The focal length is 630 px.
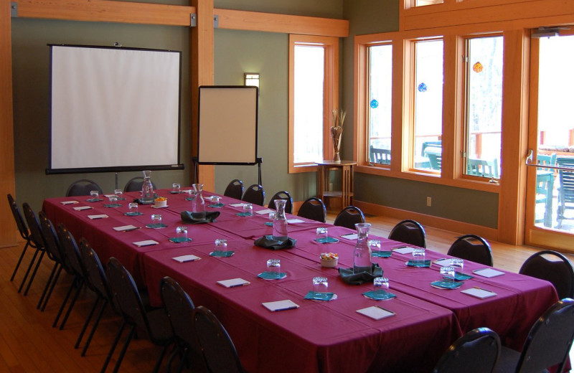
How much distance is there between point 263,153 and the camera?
995cm

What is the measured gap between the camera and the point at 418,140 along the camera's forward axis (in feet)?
31.1

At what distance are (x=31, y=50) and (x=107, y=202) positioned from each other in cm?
271

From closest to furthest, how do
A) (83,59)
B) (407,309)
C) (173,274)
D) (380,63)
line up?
(407,309) < (173,274) < (83,59) < (380,63)

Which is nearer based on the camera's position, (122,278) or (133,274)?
(122,278)

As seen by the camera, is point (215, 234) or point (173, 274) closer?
point (173, 274)

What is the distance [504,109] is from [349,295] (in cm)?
518

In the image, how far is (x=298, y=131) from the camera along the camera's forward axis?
10.4m

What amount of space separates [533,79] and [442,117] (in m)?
1.49

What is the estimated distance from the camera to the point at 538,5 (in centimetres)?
734

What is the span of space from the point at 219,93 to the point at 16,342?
4.89 m

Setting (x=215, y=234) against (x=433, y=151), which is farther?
(x=433, y=151)

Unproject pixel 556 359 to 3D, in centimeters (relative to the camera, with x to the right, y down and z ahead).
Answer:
(141, 90, 329)

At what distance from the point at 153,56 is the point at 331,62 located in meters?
3.22

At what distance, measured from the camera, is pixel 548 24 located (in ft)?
23.8

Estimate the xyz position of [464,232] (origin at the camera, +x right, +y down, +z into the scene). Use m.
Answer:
(2.42, 0.62, 8.55)

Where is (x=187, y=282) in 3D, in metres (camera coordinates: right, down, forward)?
(-0.61, 0.59, 3.87)

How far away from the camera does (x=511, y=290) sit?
3637 mm

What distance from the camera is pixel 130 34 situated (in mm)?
8727

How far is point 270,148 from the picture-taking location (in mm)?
10008

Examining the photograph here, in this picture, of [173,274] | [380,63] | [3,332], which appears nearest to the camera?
[173,274]

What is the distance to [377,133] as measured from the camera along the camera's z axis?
10.2 m

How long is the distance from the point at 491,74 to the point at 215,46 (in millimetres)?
3958
